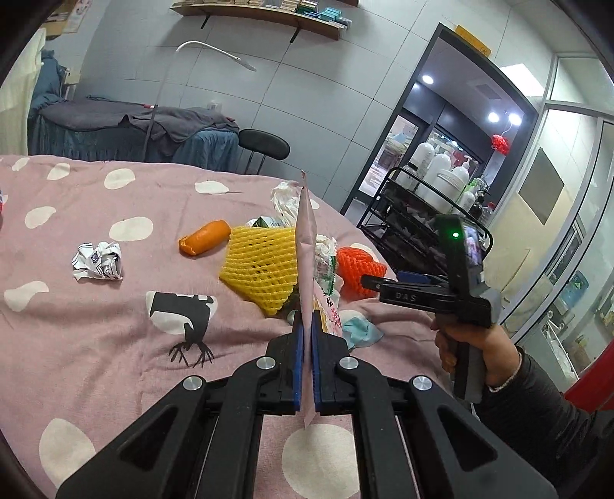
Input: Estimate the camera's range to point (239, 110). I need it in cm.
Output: 120.4 cm
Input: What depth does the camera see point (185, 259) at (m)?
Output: 0.253 m
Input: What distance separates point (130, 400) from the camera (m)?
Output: 0.110 m
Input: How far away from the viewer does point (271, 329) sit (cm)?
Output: 21.4 cm
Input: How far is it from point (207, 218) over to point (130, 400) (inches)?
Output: 11.0 in
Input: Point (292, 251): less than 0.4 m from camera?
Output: Yes
